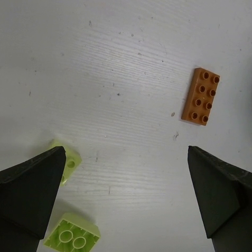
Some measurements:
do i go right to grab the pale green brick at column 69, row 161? No
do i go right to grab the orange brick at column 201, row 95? Yes
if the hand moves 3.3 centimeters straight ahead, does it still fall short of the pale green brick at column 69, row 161 No
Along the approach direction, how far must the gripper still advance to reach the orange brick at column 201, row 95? 101 millimeters ahead.
